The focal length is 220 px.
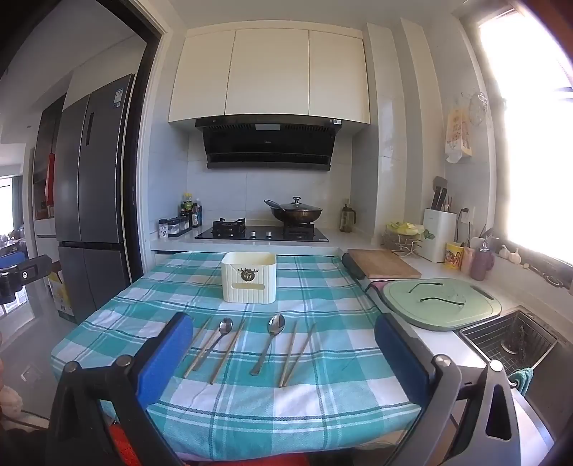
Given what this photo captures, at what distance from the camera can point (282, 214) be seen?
1246mm

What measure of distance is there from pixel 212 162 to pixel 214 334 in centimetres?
129.0

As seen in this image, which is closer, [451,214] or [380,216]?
[451,214]

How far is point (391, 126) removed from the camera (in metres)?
1.007

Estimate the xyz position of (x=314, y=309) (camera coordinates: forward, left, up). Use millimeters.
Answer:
(614, -92, -178)

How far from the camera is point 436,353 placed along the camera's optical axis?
1.032 ft

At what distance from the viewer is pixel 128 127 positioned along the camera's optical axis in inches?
32.89

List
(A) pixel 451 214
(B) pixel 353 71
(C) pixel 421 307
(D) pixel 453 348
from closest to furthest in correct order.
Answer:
(D) pixel 453 348
(C) pixel 421 307
(A) pixel 451 214
(B) pixel 353 71

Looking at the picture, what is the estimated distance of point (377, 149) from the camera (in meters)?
1.066

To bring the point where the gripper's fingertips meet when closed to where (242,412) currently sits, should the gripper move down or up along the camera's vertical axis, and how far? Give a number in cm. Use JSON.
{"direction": "down", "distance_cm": 22.2}

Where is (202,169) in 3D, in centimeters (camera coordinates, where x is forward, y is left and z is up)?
(151.7, 60.9, 59.8)

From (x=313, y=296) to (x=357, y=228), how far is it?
35.00 inches

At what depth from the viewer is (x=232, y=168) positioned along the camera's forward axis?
60.07 inches

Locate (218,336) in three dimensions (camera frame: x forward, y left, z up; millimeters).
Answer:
(476, 152, -208)

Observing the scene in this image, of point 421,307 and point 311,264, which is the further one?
point 311,264

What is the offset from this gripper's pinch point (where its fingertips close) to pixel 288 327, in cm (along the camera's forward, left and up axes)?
(40.4, -1.3, -16.3)

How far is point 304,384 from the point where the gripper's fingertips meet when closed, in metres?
0.301

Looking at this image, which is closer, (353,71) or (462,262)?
(462,262)

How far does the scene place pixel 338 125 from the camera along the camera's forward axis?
1.133 m

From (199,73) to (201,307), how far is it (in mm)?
1381

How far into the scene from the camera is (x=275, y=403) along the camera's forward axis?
0.294 m

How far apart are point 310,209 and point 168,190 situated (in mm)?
908

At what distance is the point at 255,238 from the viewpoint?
1.203 metres

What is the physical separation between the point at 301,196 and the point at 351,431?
1.505m

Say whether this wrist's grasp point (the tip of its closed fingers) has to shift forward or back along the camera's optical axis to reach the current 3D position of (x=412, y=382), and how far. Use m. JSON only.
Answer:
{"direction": "back", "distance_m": 0.064}

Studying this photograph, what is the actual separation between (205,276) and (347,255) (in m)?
0.599

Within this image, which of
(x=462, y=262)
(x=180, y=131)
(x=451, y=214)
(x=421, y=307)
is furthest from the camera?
(x=180, y=131)
